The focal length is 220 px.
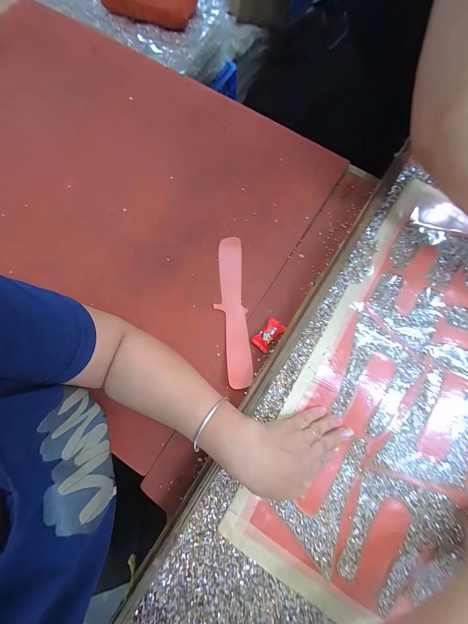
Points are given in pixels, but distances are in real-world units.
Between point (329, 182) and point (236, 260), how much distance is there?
0.695 feet

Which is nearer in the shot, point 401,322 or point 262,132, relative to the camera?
point 401,322

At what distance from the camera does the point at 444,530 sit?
27.3cm

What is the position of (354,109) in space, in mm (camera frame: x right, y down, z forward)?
(233, -391, 434)

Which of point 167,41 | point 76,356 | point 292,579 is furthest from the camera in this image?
point 167,41

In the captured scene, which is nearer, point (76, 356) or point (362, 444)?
point (76, 356)

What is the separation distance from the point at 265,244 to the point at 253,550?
411 millimetres

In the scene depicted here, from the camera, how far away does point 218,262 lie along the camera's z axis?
1.181 ft

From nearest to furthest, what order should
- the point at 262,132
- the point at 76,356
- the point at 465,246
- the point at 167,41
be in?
the point at 76,356 < the point at 465,246 < the point at 262,132 < the point at 167,41

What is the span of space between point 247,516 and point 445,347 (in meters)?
0.350

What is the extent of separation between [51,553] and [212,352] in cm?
23.0

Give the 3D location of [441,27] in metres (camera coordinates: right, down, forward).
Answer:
(0.197, -0.271, 0.213)

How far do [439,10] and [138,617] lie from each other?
710 mm

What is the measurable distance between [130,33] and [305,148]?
729 mm

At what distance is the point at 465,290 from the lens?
329mm

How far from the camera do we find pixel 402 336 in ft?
1.061

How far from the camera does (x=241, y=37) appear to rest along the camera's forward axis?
3.651 feet

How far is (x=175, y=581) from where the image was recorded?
265 mm

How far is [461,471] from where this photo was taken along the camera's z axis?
0.941 ft

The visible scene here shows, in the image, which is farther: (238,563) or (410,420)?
(410,420)

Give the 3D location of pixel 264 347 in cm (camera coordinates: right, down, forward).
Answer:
(4.4, 5.1, 32.5)

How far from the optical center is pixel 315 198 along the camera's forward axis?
1.225 feet

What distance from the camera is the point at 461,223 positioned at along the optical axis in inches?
13.58
